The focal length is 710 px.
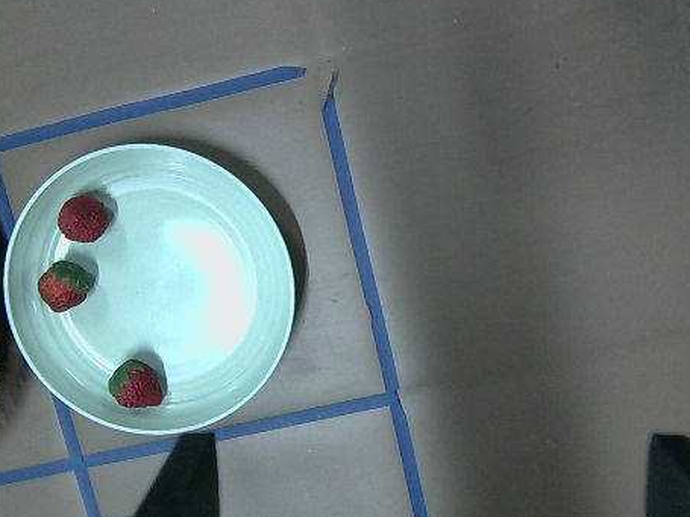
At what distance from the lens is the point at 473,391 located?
49.6 centimetres

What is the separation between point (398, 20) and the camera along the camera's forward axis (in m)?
0.449

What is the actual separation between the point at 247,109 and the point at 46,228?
15.7 centimetres

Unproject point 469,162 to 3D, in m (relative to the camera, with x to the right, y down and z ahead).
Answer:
(0.082, -0.063, 0.465)

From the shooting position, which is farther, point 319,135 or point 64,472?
point 64,472

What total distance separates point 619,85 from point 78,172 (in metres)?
0.360

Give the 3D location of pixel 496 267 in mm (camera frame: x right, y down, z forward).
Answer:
(103, 6, 478)

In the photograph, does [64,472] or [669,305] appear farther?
[64,472]

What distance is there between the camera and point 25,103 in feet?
1.562

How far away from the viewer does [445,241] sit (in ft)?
1.564

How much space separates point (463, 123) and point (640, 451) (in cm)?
26.0

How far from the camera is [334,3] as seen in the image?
44.9cm

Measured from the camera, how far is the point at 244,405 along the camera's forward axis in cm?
51.0

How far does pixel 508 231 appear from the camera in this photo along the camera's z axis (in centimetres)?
47.3

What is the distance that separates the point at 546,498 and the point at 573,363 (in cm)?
10.1

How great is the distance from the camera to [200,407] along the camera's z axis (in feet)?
1.629

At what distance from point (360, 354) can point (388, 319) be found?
0.032 metres

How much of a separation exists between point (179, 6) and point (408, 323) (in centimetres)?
26.0

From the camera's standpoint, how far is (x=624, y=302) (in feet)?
1.577

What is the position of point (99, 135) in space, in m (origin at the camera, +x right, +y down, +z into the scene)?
(-0.165, -0.083, 0.478)
